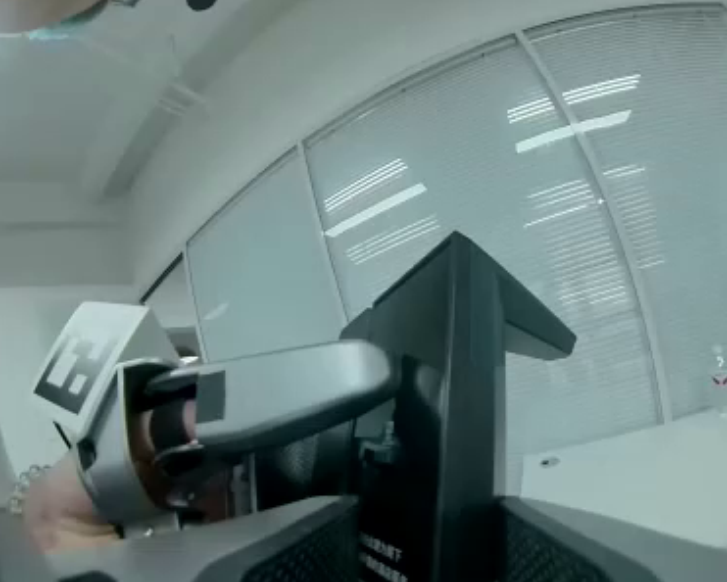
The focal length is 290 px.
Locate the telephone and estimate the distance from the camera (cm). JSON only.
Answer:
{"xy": [445, 514], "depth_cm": 7.9}

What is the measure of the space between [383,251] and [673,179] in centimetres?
113.7

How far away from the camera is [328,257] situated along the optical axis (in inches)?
53.55

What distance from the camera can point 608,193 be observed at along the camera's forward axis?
0.80 metres

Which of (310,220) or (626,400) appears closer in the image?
(626,400)

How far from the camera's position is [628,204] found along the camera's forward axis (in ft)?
2.54

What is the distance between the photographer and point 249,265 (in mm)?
1635

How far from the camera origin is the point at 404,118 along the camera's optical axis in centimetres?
124.1

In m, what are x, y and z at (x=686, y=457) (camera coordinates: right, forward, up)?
(0.858, 0.407, -0.411)

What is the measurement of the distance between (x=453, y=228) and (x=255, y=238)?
3.434ft

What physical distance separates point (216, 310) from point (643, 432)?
85.46 inches

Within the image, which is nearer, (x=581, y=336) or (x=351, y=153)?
(x=581, y=336)

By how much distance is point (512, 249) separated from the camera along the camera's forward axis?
38.50 inches

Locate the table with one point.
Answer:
(712, 465)

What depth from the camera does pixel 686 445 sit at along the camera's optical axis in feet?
1.46

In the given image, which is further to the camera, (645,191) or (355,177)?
(355,177)

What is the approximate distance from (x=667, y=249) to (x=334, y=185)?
1.36m

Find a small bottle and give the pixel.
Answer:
(720, 379)

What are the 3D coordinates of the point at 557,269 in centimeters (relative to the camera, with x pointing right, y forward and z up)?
(65.6, 89.3, 10.2)

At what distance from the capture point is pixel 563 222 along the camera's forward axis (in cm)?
89.3
